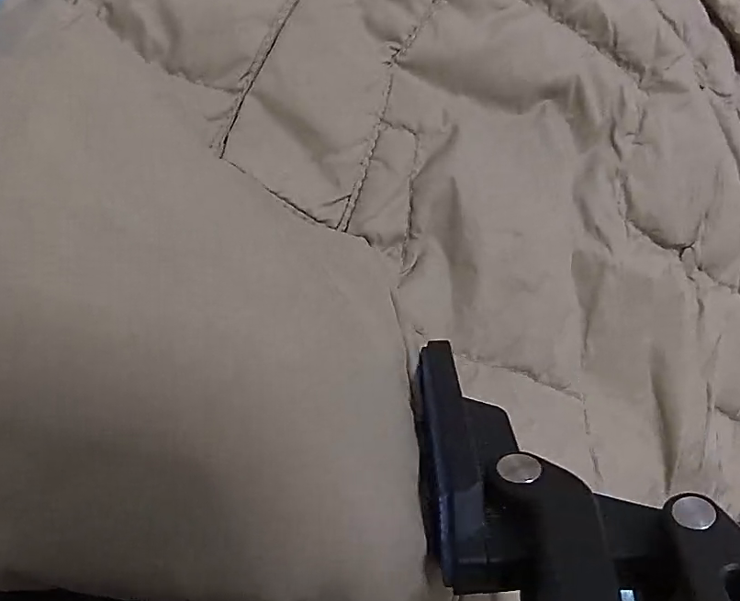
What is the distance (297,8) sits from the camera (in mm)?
135

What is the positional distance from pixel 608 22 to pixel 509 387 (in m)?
0.145

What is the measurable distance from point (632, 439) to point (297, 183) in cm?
15.7

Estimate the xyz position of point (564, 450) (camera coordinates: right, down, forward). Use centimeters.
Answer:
(6.0, 4.9, 16.6)

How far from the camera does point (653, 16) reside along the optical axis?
210mm

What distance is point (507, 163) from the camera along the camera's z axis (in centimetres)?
16.7

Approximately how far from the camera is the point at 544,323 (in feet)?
0.570

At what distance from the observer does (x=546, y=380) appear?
17.5 cm

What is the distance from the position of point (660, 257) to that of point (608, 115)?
64 millimetres

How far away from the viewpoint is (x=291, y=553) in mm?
68

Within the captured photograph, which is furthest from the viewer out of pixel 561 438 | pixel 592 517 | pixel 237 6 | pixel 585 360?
pixel 585 360

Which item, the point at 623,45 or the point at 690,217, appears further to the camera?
the point at 690,217

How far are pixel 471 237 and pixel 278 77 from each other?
0.069 metres

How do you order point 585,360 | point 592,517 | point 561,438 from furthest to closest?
point 585,360, point 561,438, point 592,517

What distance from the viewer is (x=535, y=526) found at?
70mm

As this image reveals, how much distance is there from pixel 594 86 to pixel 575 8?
3.1 centimetres

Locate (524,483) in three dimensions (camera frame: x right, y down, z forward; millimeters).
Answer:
(22, 27, 77)

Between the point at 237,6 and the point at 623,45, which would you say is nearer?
the point at 237,6

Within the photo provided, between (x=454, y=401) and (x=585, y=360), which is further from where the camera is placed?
(x=585, y=360)

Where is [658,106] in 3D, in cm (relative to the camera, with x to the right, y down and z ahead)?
(12.1, -7.7, 20.3)

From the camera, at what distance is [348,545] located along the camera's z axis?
0.073 metres

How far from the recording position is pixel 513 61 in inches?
6.61
